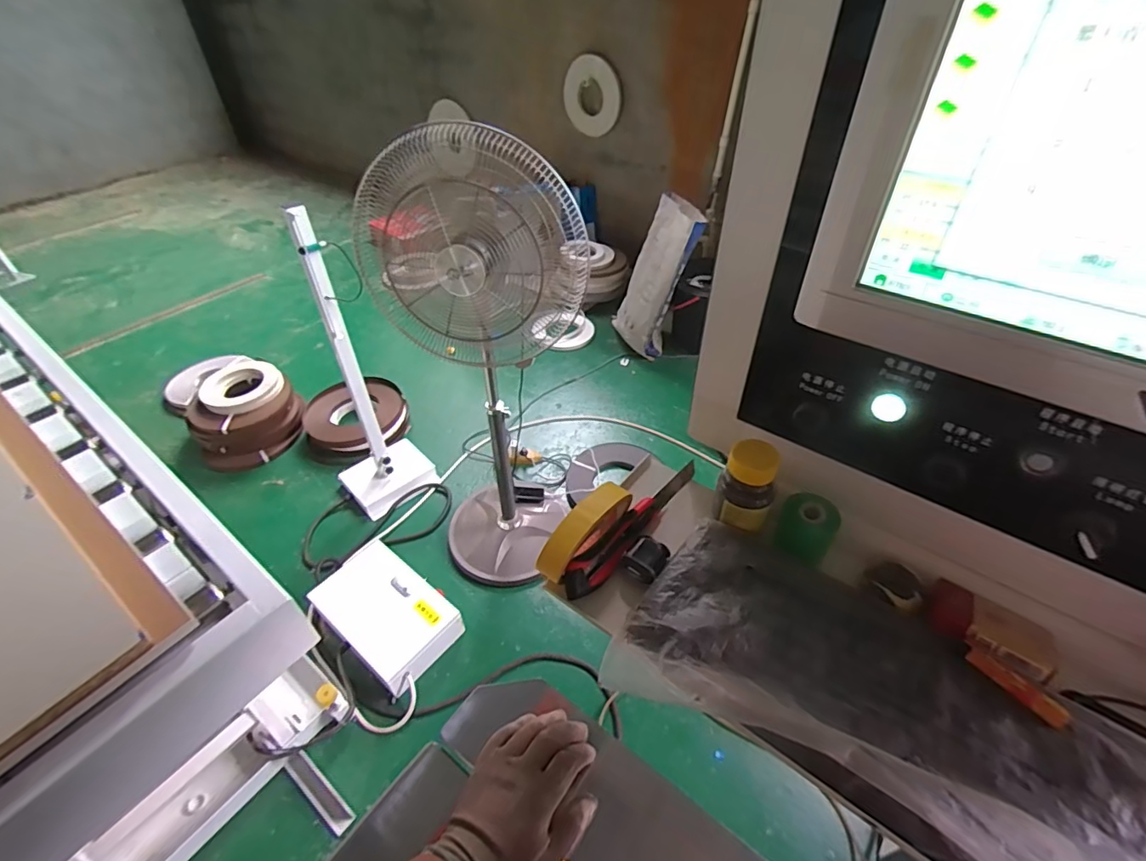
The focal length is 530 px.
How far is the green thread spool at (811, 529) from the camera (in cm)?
52.3
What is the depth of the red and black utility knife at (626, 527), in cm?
56.7
